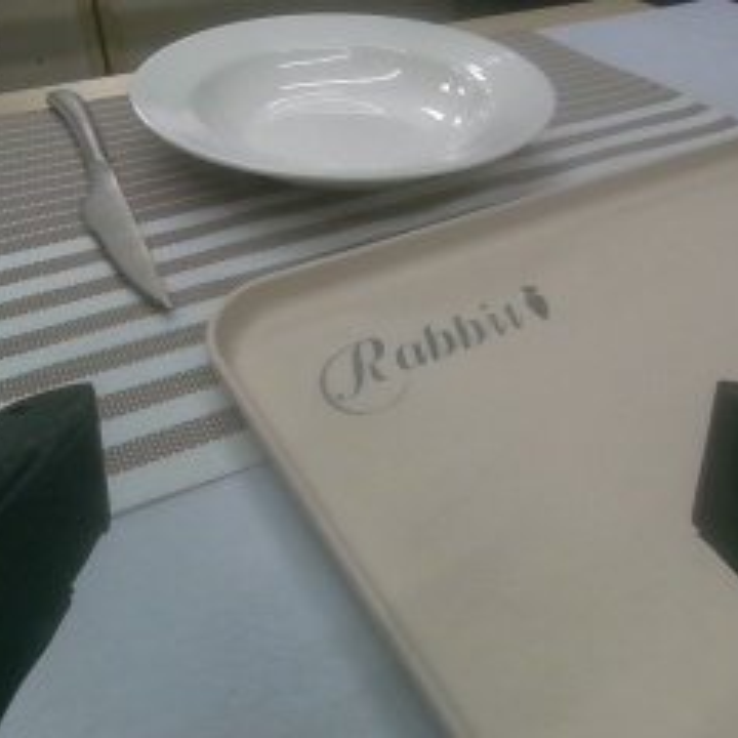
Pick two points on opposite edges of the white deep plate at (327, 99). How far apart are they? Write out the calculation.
True size: about 20.2 cm
Edge pixels: (133, 101), (555, 101)
Size in pixels = 555 - 133 = 422 px
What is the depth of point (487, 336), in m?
0.244
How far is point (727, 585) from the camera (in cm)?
17.6
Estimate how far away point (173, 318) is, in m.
0.250
